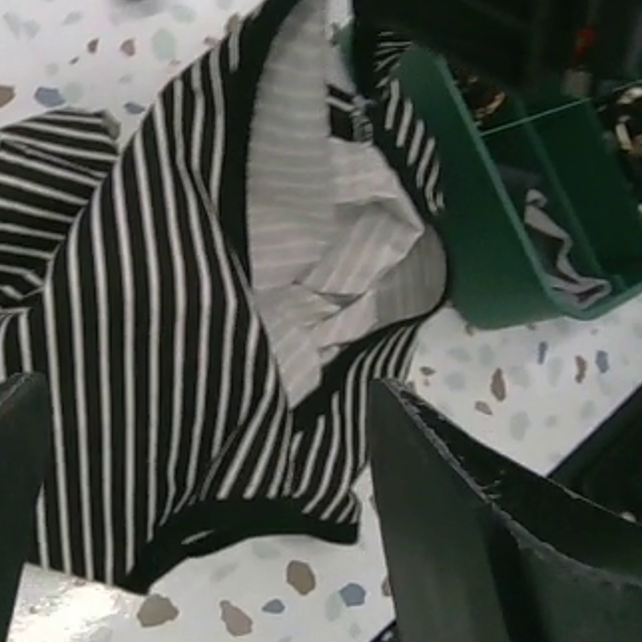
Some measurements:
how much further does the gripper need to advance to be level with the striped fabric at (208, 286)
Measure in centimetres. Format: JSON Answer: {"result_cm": 11.4}
